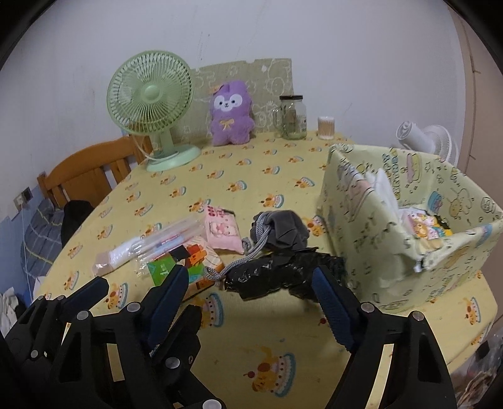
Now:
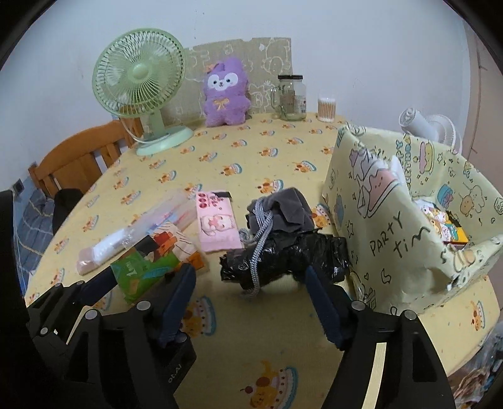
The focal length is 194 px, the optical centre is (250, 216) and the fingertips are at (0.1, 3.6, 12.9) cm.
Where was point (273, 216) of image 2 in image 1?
[270, 231]
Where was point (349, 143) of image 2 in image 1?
[336, 160]
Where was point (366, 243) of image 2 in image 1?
[351, 243]
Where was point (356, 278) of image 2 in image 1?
[347, 276]
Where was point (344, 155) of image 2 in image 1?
[333, 171]
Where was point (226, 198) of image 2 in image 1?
[231, 214]
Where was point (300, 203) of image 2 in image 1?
[292, 222]
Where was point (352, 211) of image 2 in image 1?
[340, 218]
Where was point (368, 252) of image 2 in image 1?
[353, 251]
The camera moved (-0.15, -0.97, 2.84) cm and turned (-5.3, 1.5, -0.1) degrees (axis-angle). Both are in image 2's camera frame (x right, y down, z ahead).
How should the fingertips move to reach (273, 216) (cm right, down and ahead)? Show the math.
Same point in image 1: (270, 231)
Lens distortion: small
Corrected for the turn = (270, 231) rotated by (5.3, -1.5, 0.1) degrees = (265, 213)
Parallax in x = 265 - 273 = -8 px, too small to triangulate
Depth: about 15.5 cm
Right of the camera = (x - centre x) * depth / focal length = (273 - 250) * 15.5 / 194 = 1.8 cm
Down from the camera = (y - centre y) * depth / focal length = (216 - 216) * 15.5 / 194 = 0.0 cm
Offset = (right, down, depth) - fingertips = (1.8, 0.0, 15.5) - (0.1, 3.6, 12.9) = (1.7, -3.6, 2.6) cm
Would closing now pinch that exact spot? no
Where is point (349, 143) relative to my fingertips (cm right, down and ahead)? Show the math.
Same point in image 1: (336, 160)
Lens distortion: too large to triangulate
Depth: about 13.2 cm
Right of the camera: about 7.9 cm
Down from the camera: about -5.8 cm
Offset = (right, down, depth) - fingertips = (7.9, -5.8, 13.2) - (0.1, 3.6, 12.9) = (7.8, -9.4, 0.3) cm
Would closing now pinch that exact spot? no
